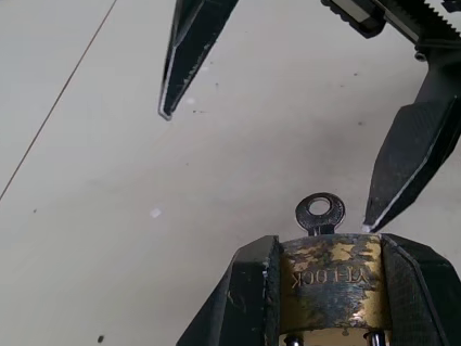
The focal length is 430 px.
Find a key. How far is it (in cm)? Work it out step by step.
Position in the image: (320, 215)
Edges: (296, 216), (345, 210)
Span in the image = sqrt((345 - 296)^2 + (216 - 210)^2) = 49 px
Real span ≈ 1.2 cm
Depth = focal length * real span / span in the image = 430 * 1.2 / 49 = 10.5 cm
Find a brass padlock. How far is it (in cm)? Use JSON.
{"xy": [331, 294], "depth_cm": 8.8}
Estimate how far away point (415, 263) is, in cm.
7.9
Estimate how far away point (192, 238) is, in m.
0.209
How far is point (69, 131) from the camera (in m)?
0.268
